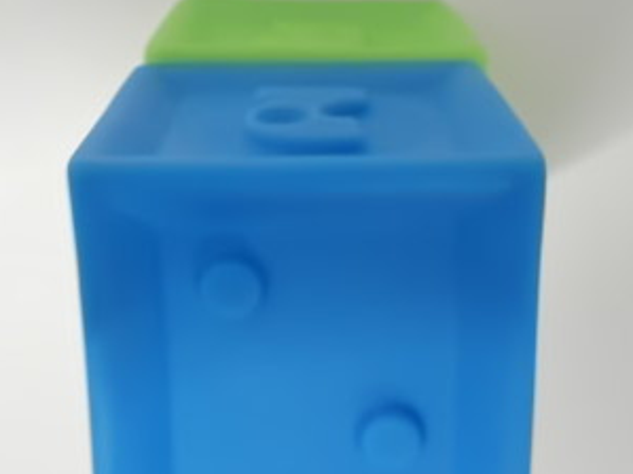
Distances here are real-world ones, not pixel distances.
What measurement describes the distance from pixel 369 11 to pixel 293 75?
0.051 metres

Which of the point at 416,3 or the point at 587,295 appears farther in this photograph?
the point at 587,295

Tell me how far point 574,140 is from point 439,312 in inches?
4.33

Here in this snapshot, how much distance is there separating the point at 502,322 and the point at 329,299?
20 millimetres

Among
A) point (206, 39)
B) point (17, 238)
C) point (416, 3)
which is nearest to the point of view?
point (206, 39)

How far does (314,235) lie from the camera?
0.407 ft

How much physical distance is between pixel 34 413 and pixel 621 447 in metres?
0.136

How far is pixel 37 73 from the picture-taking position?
0.221m

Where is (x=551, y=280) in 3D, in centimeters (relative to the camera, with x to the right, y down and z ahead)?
(5.2, 0.9, 23.8)

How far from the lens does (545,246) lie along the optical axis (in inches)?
9.25

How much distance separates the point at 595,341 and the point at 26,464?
0.134 meters

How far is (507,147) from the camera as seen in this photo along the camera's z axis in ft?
0.405

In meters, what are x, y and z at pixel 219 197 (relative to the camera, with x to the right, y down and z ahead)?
(-0.011, -0.004, 0.121)

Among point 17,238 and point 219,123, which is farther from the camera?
point 17,238

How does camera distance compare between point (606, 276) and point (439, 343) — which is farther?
point (606, 276)

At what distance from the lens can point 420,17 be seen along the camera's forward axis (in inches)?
8.12

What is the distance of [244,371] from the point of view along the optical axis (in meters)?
0.131

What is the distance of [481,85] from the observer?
0.157 metres

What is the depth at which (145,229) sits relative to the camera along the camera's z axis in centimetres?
12.3

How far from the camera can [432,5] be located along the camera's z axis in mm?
214

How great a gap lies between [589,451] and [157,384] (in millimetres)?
151

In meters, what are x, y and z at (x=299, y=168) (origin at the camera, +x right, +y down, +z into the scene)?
(-0.002, -0.008, 0.121)

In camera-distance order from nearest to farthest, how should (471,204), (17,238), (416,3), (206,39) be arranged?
(471,204) → (206,39) → (416,3) → (17,238)
